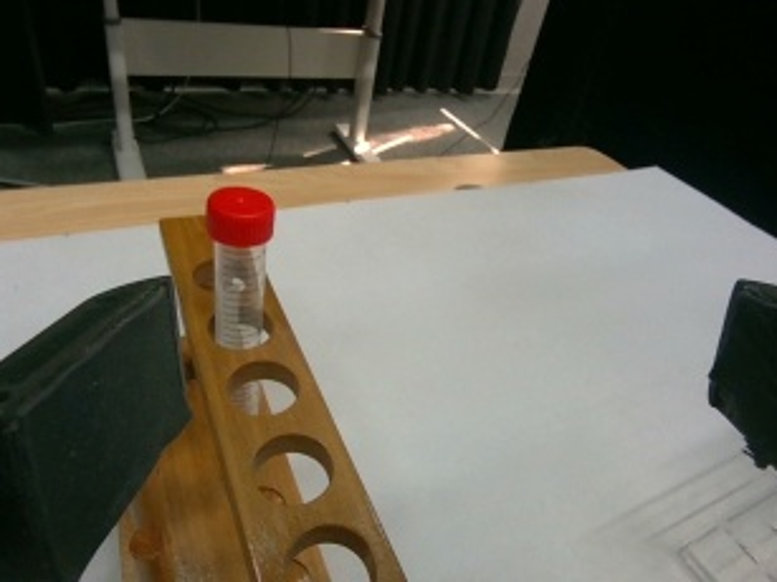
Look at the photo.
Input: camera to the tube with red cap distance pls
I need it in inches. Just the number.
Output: 6.5
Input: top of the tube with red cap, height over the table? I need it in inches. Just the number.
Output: 5.2
